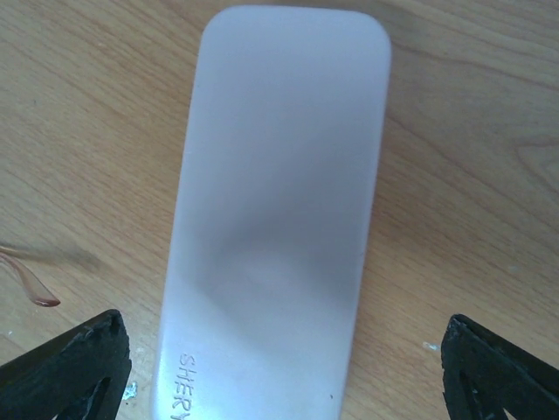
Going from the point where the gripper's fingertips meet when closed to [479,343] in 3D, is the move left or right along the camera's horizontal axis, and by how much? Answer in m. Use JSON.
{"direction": "right", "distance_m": 0.044}

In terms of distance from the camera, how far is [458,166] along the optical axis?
0.459ft

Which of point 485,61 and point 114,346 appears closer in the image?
point 114,346

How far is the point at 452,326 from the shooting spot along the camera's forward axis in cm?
9.0

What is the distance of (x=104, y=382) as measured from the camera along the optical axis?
0.085 m

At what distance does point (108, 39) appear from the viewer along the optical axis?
0.159 meters

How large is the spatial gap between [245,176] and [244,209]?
12 millimetres

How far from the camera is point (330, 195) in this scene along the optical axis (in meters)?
0.115

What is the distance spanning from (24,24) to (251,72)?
0.422ft

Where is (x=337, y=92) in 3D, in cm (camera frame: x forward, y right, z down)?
(11.6, 2.0, -3.9)

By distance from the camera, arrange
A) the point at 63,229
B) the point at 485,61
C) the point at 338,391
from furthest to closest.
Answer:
the point at 63,229 → the point at 485,61 → the point at 338,391

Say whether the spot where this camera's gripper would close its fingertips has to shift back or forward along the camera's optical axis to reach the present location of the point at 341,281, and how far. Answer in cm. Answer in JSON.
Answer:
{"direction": "forward", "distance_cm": 1.9}

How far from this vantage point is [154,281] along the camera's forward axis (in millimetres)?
154

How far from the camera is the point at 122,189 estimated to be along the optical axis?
157mm

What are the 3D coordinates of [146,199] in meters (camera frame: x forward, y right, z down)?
(0.155, -0.061, -0.004)

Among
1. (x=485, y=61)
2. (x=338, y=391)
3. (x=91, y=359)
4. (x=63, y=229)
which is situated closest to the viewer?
(x=91, y=359)

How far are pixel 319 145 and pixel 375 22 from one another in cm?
4.7

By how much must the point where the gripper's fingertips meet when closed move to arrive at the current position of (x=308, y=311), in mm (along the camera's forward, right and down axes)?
(21, 9, 3)

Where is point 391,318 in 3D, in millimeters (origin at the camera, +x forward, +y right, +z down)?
(142, 47, 46)

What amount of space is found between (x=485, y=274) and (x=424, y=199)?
0.128ft

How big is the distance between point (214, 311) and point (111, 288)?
0.066 m

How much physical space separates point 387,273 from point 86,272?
136 mm

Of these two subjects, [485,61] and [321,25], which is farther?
[485,61]

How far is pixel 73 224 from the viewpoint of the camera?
0.523 ft

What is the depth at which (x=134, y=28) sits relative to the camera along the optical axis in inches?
6.19

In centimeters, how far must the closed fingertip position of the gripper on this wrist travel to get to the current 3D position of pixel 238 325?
2.9
